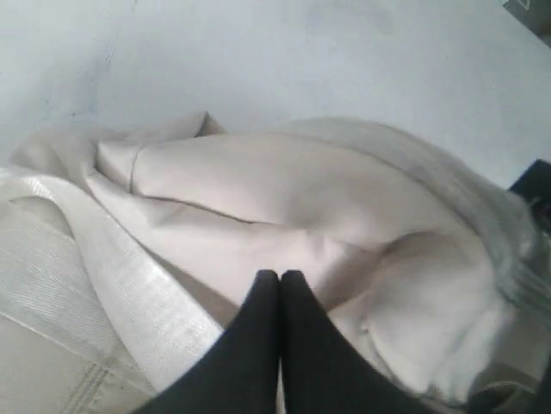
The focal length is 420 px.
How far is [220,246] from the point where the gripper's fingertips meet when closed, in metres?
0.045

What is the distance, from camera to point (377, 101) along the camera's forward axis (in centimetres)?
34.2

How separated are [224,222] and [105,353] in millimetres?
79

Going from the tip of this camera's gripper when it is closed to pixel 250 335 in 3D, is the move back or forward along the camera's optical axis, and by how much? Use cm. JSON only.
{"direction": "back", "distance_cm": 3.7}

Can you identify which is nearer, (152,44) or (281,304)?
(281,304)

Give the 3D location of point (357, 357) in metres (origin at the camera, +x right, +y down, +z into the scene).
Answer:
(0.015, 0.030, 0.076)

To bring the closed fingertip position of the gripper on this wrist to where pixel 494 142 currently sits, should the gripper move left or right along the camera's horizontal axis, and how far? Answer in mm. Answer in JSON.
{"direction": "right", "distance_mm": 194}

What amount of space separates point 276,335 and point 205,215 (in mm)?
79

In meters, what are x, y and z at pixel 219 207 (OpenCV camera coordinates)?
(-0.021, 0.007, 0.157)

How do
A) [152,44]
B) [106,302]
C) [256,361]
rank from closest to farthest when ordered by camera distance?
1. [256,361]
2. [106,302]
3. [152,44]

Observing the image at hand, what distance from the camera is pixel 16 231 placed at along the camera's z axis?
0.167 m

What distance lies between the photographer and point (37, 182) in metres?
0.165

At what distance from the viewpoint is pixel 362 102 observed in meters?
0.335

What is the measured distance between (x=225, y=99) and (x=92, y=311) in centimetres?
15.8

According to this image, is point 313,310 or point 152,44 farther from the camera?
point 152,44

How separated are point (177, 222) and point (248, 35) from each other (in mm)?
195

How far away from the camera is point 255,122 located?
0.941 ft

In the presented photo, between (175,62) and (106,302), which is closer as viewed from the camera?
(106,302)

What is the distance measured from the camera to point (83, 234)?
171mm

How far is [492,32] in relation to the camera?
0.446 m

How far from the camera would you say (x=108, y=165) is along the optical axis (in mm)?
168

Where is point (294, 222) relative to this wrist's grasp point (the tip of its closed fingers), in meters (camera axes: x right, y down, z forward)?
(0.006, -0.019, 0.034)

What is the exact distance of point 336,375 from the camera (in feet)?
0.227

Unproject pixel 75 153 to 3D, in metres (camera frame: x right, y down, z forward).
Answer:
(-0.080, -0.014, 0.171)

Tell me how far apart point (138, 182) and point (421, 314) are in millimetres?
110

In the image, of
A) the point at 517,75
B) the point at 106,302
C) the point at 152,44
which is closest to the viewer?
the point at 106,302

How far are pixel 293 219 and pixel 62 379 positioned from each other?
0.112 m
